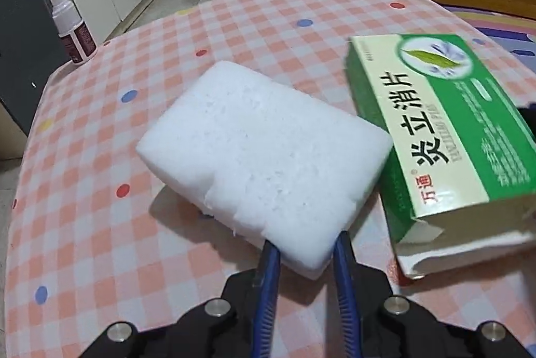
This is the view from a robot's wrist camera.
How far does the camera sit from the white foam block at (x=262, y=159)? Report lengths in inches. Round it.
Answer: 5 inches
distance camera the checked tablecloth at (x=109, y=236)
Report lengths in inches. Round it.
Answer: 6 inches
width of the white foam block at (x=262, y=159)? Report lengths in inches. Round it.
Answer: 3 inches
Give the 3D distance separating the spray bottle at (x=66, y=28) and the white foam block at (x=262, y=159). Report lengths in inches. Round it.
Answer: 12 inches
